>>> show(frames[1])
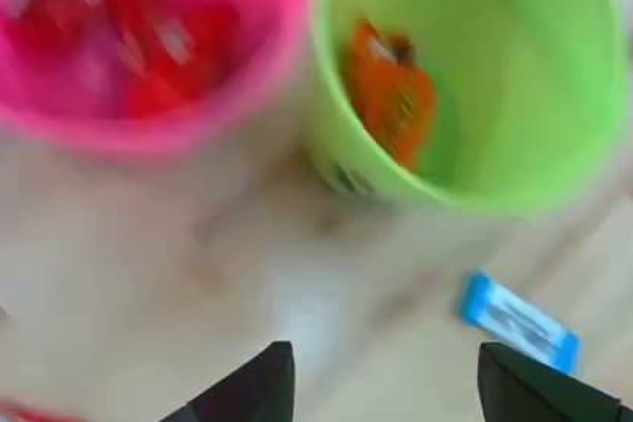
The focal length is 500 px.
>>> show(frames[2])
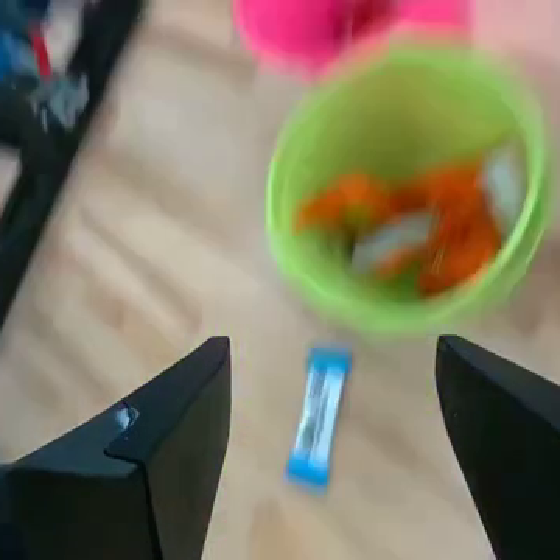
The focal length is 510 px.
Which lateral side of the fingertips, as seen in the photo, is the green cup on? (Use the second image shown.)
Right

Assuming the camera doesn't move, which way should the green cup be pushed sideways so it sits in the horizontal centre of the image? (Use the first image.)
Left

